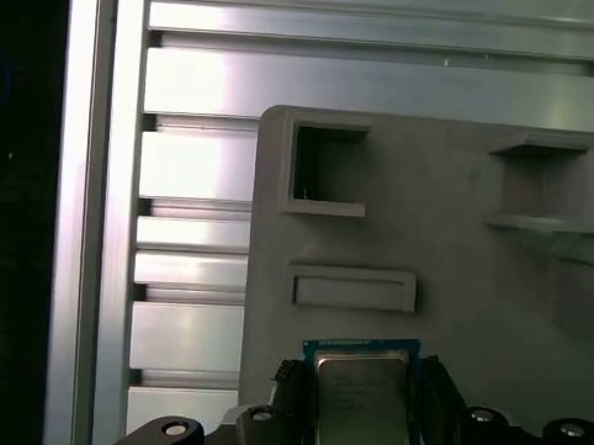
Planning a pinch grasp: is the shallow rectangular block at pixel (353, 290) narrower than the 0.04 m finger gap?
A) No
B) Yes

B

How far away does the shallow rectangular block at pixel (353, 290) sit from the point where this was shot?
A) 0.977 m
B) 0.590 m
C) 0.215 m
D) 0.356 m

C

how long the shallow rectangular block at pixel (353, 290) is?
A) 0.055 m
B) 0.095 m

A

